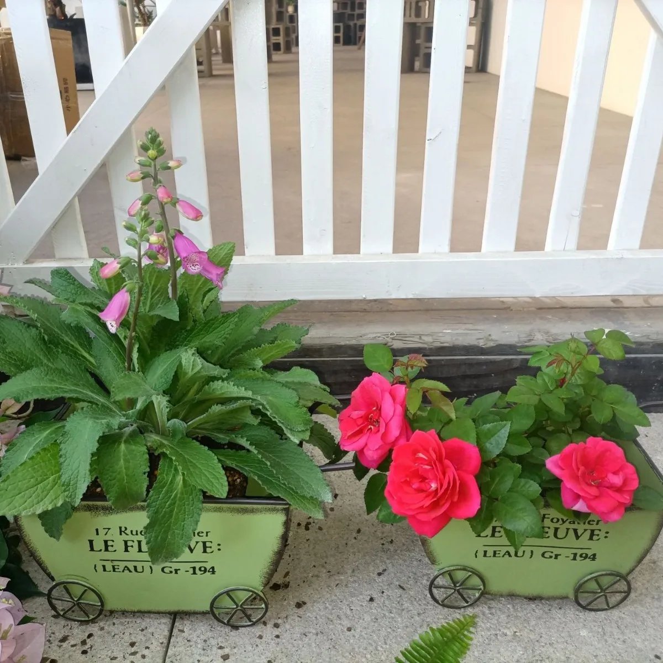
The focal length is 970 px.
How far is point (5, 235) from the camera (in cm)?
112.6
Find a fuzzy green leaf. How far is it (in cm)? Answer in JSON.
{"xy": [172, 513], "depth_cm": 76.3}
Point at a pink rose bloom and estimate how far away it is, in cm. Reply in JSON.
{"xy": [433, 482], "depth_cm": 74.8}
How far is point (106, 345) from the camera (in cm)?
84.6
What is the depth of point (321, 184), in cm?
112.1
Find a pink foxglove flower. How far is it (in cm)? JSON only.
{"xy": [196, 259], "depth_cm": 78.1}
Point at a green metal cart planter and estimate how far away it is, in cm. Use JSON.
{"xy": [176, 584], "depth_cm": 84.9}
